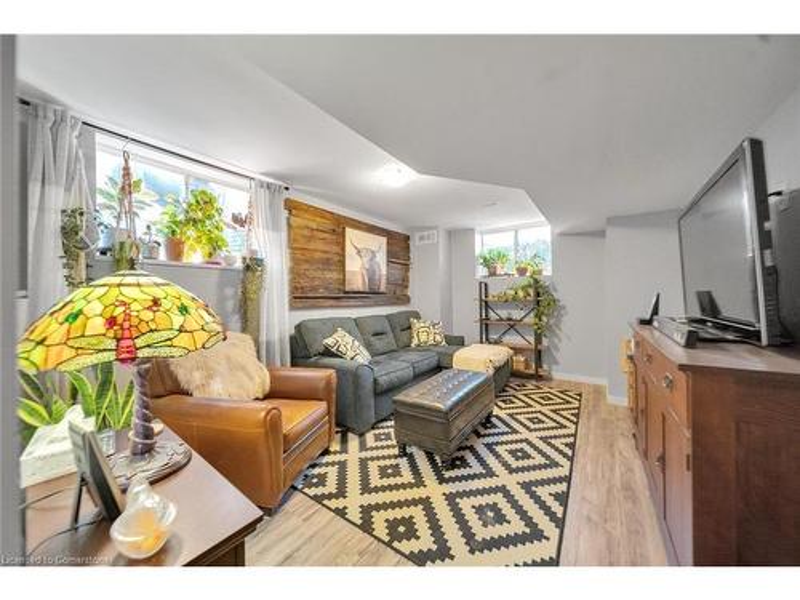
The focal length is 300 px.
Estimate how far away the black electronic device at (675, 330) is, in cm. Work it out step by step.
Edges: (656, 317), (697, 343)
Real size ≈ 18.4 cm
Size in pixels = sqrt((697 - 656)^2 + (343 - 317)^2) = 49 px
Distance from the camera = focal length * real size / size in pixels = 300 * 18.4 / 49 = 112.7 cm
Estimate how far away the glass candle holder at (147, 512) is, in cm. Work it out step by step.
Edges: (149, 484), (120, 554)
Real size ≈ 14.3 cm
Size in pixels = sqrt((149 - 120)^2 + (554 - 484)^2) = 76 px
Distance from the camera = focal length * real size / size in pixels = 300 * 14.3 / 76 = 56.4 cm
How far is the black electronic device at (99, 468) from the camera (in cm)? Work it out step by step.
Edges: (72, 422), (73, 528)
Real size ≈ 22.3 cm
Size in pixels = sqrt((73 - 72)^2 + (528 - 422)^2) = 106 px
Distance from the camera = focal length * real size / size in pixels = 300 * 22.3 / 106 = 63.1 cm
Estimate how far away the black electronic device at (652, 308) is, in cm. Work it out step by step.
Edges: (661, 294), (640, 324)
Real size ≈ 23.9 cm
Size in pixels = sqrt((661 - 640)^2 + (324 - 294)^2) = 37 px
Distance from the camera = focal length * real size / size in pixels = 300 * 23.9 / 37 = 193.8 cm
